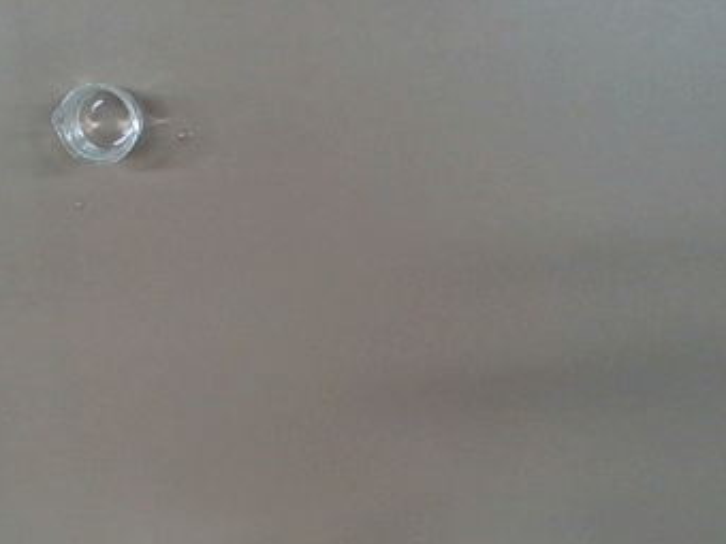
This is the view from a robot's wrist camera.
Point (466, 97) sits 58.7 cm from the camera.
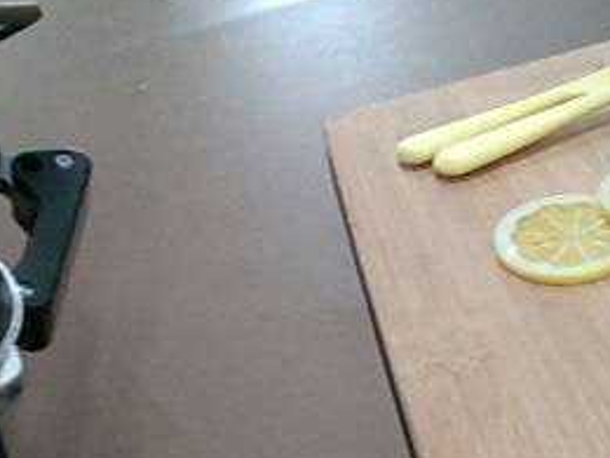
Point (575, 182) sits 39.3 cm from the camera.
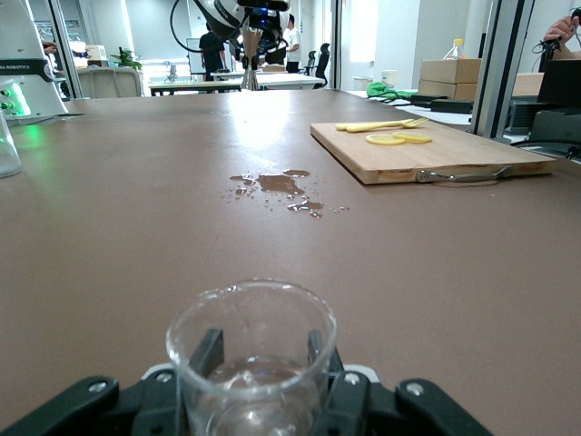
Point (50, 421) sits 9.1 cm from the camera.
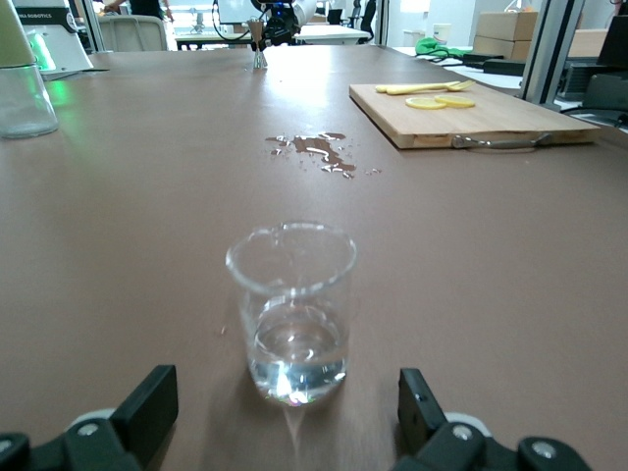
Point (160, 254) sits 24.9 cm from the camera.
